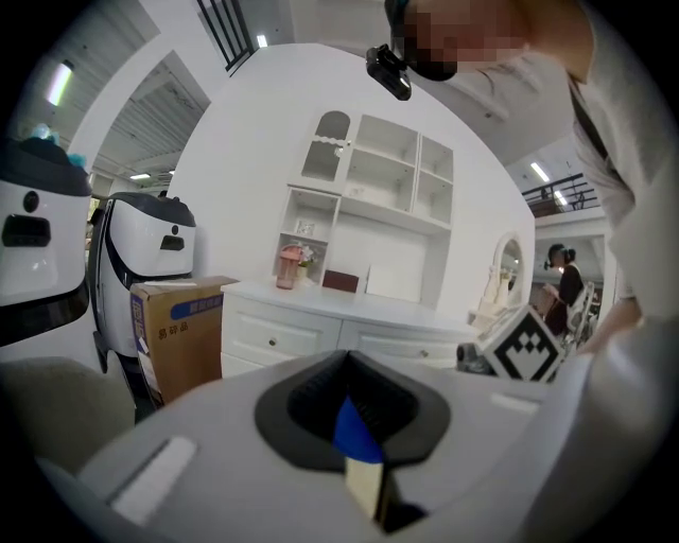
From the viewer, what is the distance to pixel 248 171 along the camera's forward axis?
3.191 feet

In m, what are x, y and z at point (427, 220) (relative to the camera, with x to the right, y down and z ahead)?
(0.492, -0.300, 0.852)

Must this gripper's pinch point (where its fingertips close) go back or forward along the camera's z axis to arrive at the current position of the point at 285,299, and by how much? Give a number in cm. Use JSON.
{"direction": "forward", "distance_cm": 36.9}

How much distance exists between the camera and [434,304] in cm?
92.5

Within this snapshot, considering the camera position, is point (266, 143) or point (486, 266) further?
point (486, 266)

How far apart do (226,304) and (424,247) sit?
122.2 cm

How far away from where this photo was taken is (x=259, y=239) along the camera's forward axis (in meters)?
1.01

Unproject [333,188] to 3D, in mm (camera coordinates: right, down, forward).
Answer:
(-50, -435, 781)

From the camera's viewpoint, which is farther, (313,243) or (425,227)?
(425,227)

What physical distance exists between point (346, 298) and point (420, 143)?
1.10m

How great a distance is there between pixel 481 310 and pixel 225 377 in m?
1.85

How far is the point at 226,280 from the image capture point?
2.740ft

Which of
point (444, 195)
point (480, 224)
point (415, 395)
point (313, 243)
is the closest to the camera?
point (415, 395)

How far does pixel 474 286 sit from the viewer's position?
118.6 centimetres

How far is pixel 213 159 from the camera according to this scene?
3.079 ft

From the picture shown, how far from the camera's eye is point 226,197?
3.183 feet

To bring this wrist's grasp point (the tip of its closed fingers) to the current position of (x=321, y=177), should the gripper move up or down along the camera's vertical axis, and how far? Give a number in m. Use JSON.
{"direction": "up", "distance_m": 0.554}

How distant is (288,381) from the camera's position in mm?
64

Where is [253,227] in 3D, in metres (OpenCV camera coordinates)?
(-0.625, -0.302, 1.001)

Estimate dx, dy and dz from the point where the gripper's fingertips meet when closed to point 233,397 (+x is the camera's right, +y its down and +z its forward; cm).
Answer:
(-4.9, -0.6, -6.7)

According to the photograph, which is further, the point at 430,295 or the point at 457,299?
the point at 457,299

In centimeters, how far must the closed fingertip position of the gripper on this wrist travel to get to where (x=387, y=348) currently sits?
43.9

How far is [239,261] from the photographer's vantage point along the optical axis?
3.290 feet

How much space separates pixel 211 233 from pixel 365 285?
1195 mm

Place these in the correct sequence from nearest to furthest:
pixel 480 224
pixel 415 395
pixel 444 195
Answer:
1. pixel 415 395
2. pixel 444 195
3. pixel 480 224

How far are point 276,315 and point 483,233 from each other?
1719mm

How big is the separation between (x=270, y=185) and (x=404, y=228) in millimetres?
1012
